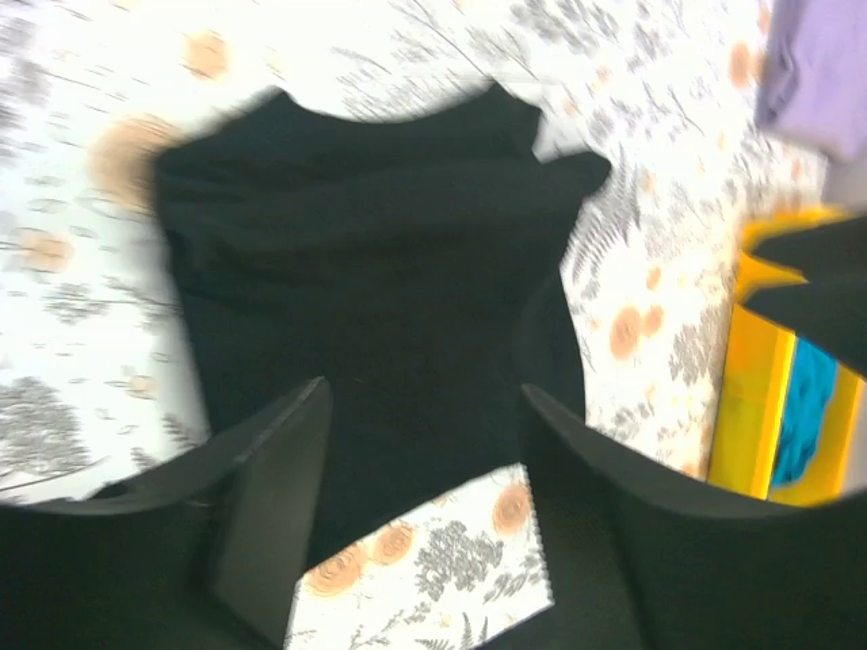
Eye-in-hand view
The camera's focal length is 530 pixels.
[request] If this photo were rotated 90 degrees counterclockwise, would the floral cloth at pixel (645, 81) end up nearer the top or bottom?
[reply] top
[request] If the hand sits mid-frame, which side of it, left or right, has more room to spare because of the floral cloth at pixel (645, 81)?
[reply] left
